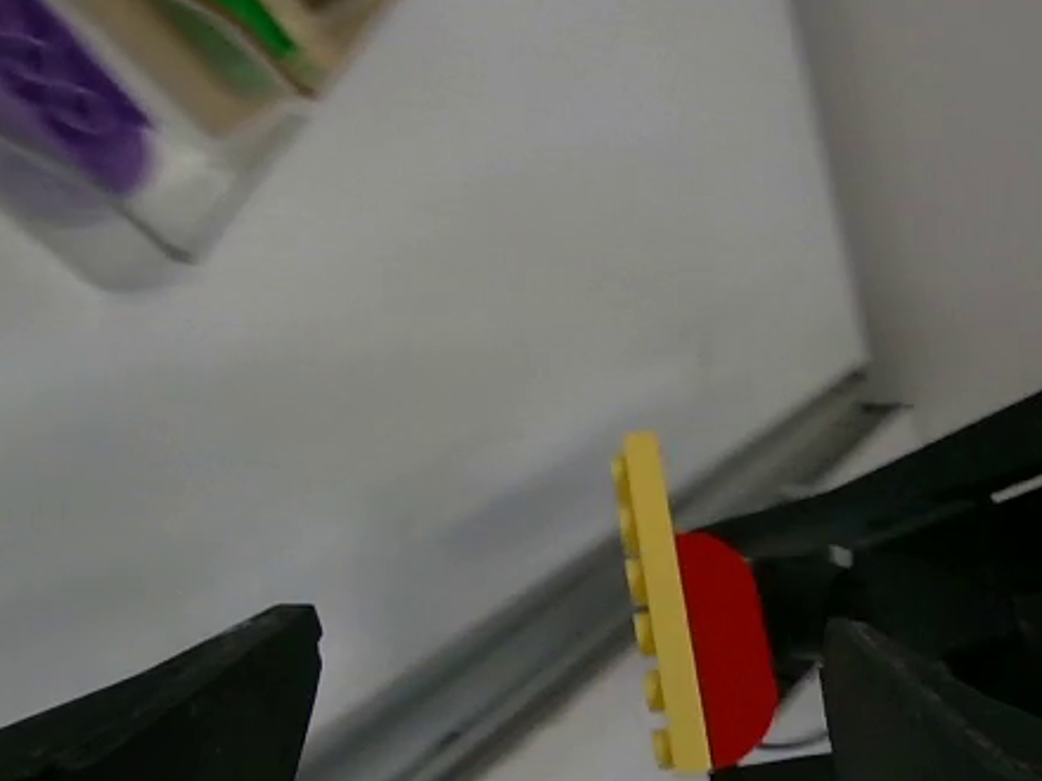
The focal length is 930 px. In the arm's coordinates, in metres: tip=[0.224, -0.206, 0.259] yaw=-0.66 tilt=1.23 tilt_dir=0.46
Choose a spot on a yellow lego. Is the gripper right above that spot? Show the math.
Yellow lego: pixel (661, 625)
Spot straight below the gripper: (5, 630)
Gap right in the picture ≈ 0.089 m
Gap up in the picture ≈ 0.003 m
Picture right, in the arm's axes = (cos(yaw), sin(yaw)) = (cos(-0.66), sin(-0.66)) = (0.790, -0.613)
Picture up, in the arm's axes = (-sin(yaw), cos(yaw)) = (0.613, 0.790)
Move = gap right * picture right + gap up * picture up = 0.089 * (0.790, -0.613) + 0.003 * (0.613, 0.790) = (0.072, -0.052) m
New position = tip + move = (0.224, -0.206) + (0.072, -0.052) = (0.296, -0.258) m
Length of the move = sqrt(0.072^2 + (-0.052)^2) = 0.089 m
Lined up (within 0.02 m)? 0.089 >= 0.02, so no
